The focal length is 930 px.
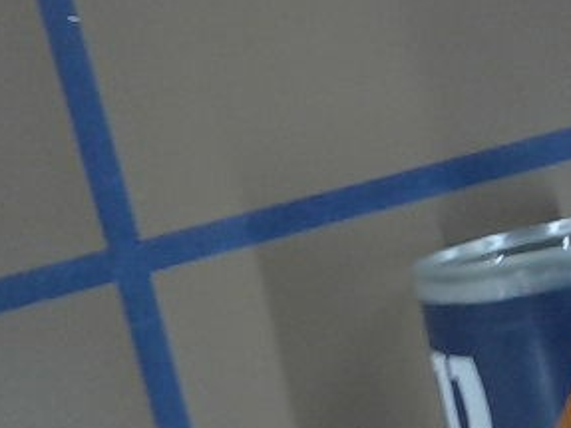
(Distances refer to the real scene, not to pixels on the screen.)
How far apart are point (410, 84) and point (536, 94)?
0.04 m

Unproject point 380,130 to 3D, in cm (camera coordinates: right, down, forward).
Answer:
(2.9, -2.6, 28.2)

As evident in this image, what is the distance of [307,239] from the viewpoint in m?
0.28

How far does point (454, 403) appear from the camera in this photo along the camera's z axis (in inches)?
9.09

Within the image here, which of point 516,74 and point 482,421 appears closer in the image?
point 482,421

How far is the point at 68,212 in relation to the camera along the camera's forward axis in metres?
0.28

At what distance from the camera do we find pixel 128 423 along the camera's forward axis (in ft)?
0.91

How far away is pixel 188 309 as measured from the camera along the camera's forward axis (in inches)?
10.99

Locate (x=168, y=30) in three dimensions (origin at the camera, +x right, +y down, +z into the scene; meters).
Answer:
(-0.034, -0.054, 0.279)

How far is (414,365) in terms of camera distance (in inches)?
11.09

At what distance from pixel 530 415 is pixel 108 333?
0.419 feet

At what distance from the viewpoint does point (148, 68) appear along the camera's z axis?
0.28 meters

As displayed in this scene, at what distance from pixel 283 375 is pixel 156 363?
3.8 centimetres

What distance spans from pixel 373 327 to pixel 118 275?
0.254ft

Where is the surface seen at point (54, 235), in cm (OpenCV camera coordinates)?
(-6.7, 0.6, 27.8)

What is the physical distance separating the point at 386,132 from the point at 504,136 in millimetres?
37

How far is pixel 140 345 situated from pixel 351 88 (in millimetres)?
99

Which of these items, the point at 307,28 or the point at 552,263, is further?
the point at 307,28

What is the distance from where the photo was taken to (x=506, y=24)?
283mm

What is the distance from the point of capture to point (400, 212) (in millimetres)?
282

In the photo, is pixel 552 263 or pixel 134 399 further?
pixel 134 399
